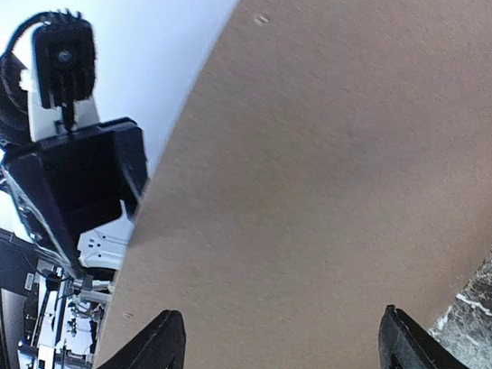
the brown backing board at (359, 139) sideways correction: right by 4.0 centimetres
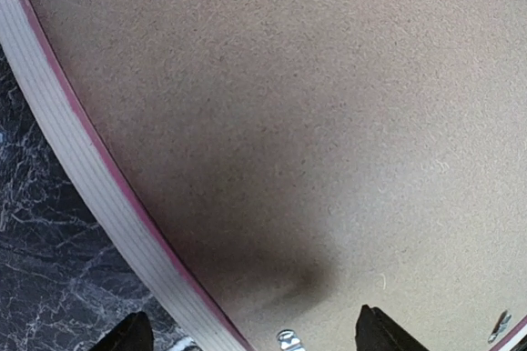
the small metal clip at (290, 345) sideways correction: right by 1.8 centimetres
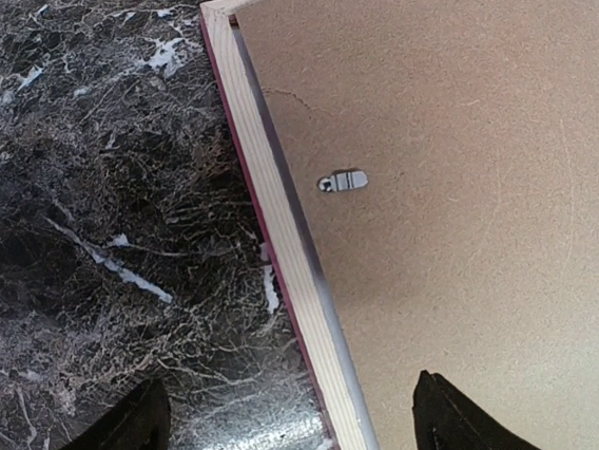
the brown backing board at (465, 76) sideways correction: right by 9.0 centimetres
